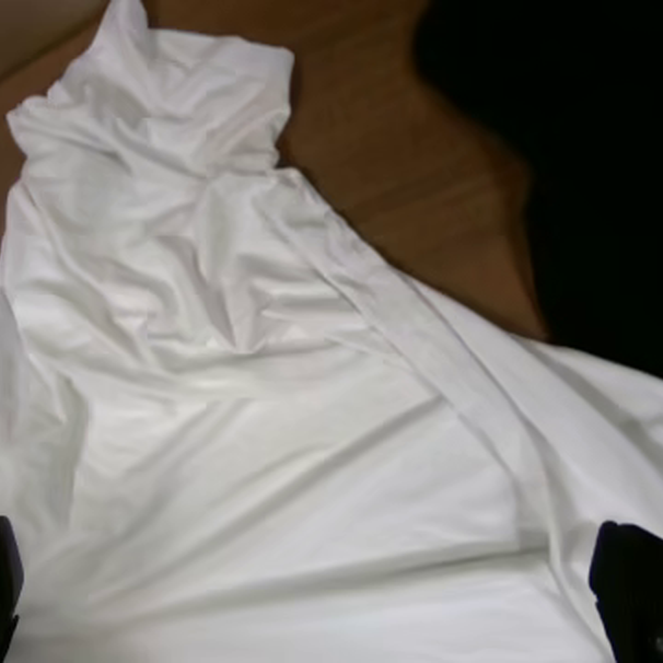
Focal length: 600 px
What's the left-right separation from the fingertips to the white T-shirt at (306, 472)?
0.4 inches to the left.
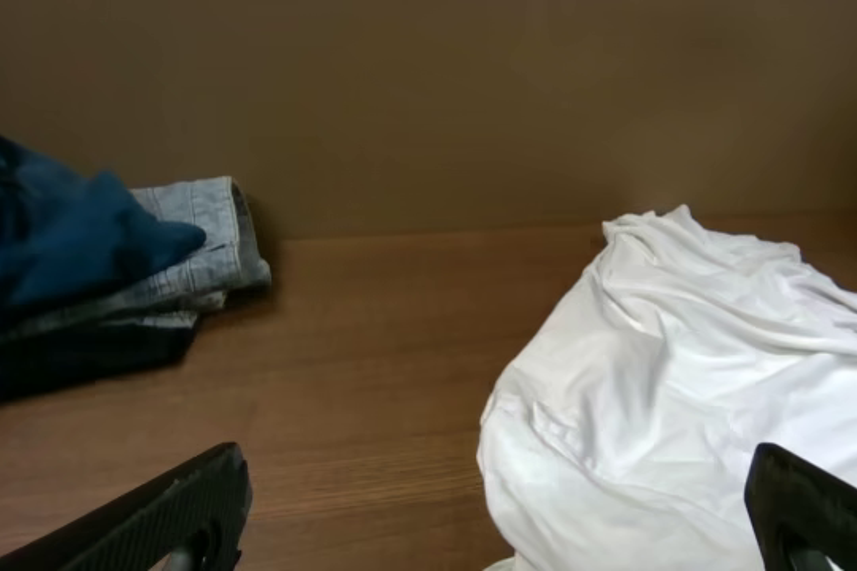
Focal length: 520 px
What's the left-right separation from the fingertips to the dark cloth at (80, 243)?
12.0 inches to the left.
